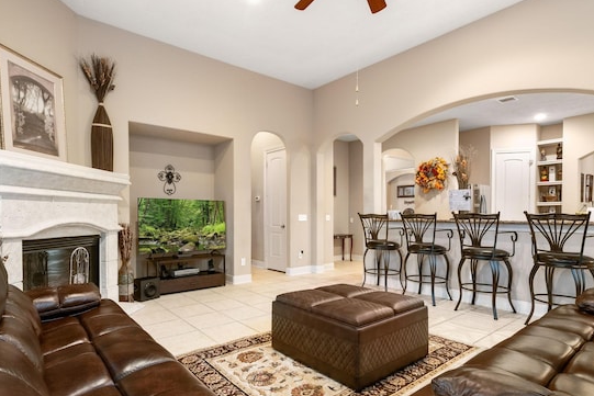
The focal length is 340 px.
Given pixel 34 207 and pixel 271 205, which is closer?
pixel 34 207

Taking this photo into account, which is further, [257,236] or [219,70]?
[257,236]

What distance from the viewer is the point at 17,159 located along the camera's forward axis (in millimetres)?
2640

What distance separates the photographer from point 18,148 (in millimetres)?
3063

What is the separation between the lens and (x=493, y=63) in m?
4.20

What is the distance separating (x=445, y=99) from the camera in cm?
460

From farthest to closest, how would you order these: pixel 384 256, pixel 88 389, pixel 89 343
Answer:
pixel 384 256 → pixel 89 343 → pixel 88 389

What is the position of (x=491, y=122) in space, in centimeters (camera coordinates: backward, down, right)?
(-758, -162, 416)

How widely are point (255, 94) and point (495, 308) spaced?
15.1 feet

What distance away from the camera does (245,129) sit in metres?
5.59

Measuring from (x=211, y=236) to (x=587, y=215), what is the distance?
4457 mm

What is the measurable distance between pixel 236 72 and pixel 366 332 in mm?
4707

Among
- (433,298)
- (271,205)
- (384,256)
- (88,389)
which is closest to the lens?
(88,389)

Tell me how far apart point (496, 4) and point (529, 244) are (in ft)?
8.97

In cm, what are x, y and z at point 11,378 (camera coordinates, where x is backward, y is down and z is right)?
(-86, 50, -79)

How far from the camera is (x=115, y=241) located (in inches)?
152

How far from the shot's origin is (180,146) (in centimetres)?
549

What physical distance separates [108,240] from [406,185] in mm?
7899

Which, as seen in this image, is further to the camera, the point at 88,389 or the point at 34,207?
the point at 34,207

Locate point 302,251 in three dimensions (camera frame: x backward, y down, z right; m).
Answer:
(-6.40, 1.03, 0.09)

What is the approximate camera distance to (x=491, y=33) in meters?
4.23

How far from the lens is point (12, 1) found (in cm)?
310

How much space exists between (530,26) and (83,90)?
17.0ft
